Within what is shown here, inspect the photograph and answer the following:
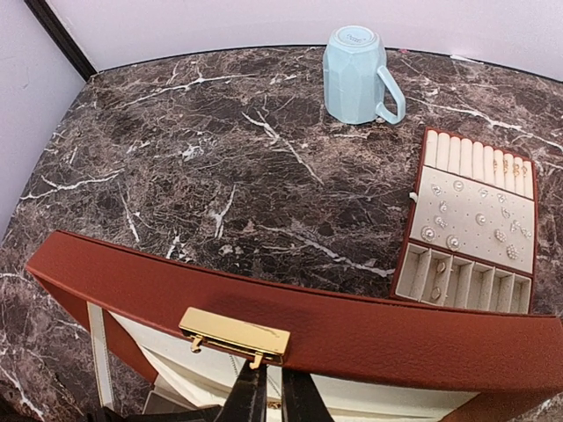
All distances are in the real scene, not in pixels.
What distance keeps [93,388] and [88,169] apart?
34.6 centimetres

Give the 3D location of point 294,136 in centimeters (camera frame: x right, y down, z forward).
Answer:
(2.7, -9.8, 38.3)

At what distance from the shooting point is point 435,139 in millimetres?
318

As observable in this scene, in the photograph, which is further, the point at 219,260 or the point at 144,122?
the point at 144,122

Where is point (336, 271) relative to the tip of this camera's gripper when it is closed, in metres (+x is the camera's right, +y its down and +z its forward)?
(0.064, 0.008, 0.204)

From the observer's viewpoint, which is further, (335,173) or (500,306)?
(335,173)

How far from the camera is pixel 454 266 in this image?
257mm

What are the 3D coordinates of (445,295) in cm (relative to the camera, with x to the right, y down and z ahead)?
(16.0, 7.8, 24.1)

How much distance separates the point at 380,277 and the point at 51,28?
0.820 metres

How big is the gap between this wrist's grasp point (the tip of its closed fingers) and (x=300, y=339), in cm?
2.0

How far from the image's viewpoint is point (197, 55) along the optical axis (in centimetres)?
52.2

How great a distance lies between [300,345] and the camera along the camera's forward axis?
0.264 ft

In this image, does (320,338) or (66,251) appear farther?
(66,251)

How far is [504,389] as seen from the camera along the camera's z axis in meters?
0.061

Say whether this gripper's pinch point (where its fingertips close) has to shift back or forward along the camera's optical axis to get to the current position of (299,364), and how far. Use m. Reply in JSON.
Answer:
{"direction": "back", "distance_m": 0.017}

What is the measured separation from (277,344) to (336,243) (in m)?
0.243

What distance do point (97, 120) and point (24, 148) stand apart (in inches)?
8.41

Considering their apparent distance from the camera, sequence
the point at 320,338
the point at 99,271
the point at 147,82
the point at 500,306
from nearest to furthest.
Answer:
the point at 320,338
the point at 99,271
the point at 500,306
the point at 147,82

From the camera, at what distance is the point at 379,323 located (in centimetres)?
8.4

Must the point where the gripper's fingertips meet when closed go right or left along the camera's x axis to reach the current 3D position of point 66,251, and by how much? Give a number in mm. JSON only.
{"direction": "left", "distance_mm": 90}

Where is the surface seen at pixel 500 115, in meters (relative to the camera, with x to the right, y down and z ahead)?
(0.331, -0.140, 0.338)

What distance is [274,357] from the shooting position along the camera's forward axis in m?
0.077

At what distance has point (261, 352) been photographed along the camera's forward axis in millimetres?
76

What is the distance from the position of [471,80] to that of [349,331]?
479 mm

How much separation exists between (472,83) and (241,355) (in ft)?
1.630

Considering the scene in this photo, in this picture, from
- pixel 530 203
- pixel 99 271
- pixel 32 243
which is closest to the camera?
pixel 99 271

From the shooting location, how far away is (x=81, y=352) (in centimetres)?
30.6
